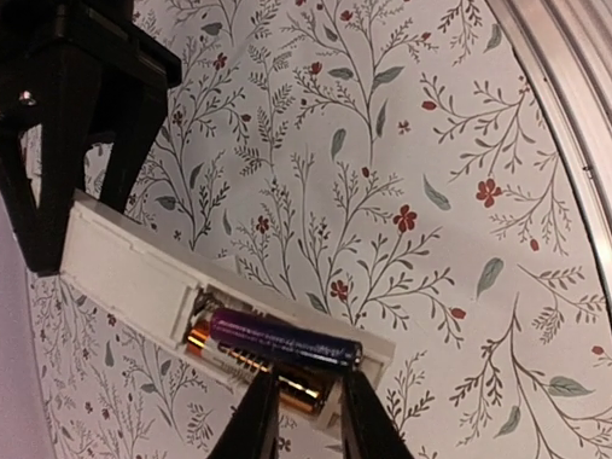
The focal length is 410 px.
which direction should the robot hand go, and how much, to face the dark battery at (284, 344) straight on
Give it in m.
0.007 metres to the left, 0.002 metres up
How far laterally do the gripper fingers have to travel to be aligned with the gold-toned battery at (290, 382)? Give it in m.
0.006 metres to the left
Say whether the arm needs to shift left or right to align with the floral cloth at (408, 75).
right
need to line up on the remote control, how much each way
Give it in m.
0.060 metres to the left, 0.009 metres up
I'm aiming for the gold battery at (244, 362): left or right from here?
left
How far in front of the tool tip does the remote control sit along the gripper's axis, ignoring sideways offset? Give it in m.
0.036 metres
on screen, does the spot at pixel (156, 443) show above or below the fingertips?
below
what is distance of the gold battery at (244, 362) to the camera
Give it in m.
0.109 metres
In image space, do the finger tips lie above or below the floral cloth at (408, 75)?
below
